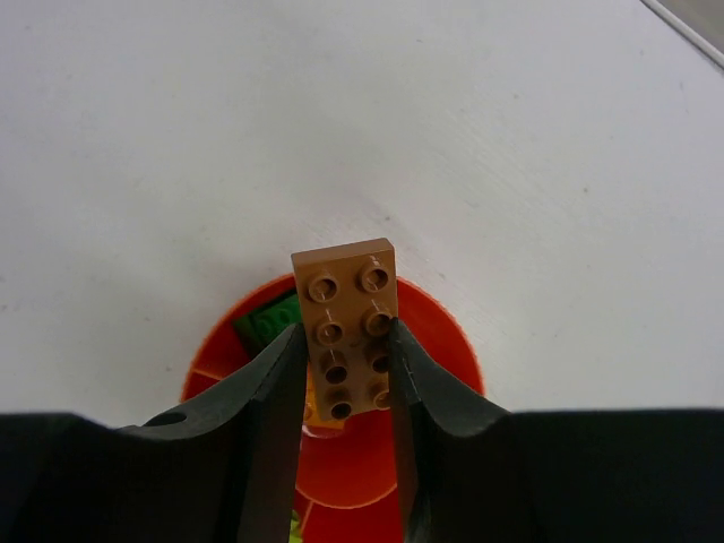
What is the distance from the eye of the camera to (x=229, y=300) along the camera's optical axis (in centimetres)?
29.8

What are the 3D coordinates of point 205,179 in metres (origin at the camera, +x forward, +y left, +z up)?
(0.299, 0.107, 0.064)

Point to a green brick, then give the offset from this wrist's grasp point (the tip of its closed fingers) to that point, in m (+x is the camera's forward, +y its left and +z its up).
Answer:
[263,324], offset (0.078, 0.046, -0.006)

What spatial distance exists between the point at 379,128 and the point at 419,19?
92 millimetres

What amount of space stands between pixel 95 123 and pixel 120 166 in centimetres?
3.2

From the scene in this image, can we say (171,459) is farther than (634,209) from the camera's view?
No

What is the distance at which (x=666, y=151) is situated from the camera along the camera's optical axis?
1.215ft

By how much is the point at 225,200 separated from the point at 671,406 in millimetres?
379

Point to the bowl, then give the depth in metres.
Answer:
(451, 345), 0.234 metres

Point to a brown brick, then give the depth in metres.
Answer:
(345, 296), 0.140 metres

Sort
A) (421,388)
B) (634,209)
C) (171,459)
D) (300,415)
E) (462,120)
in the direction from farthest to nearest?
(634,209) > (462,120) > (300,415) > (421,388) > (171,459)

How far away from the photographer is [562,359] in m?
0.34

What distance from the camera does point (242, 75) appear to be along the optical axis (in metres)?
0.31

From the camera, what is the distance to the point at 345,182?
317 mm

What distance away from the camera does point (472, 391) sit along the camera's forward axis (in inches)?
3.48

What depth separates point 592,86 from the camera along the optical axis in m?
0.36

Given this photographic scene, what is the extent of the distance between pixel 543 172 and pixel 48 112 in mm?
349

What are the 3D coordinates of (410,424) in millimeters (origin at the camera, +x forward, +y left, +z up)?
(68, -7, -23)

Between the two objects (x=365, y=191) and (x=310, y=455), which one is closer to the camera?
(x=310, y=455)

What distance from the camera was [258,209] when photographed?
30.4 centimetres
